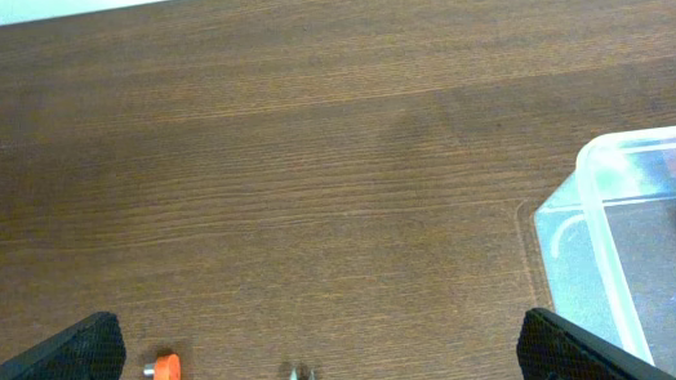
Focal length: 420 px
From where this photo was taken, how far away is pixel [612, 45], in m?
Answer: I'd estimate 0.356 m.
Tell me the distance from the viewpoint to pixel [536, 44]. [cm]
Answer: Pixel [536, 44] sits about 36.2 cm away.
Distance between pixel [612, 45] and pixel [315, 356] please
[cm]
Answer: That's roughly 34.8 cm.
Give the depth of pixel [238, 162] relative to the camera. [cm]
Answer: The depth is 34.5 cm.
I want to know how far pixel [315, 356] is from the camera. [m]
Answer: Roughly 0.289 m from the viewpoint.
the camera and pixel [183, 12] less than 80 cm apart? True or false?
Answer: True
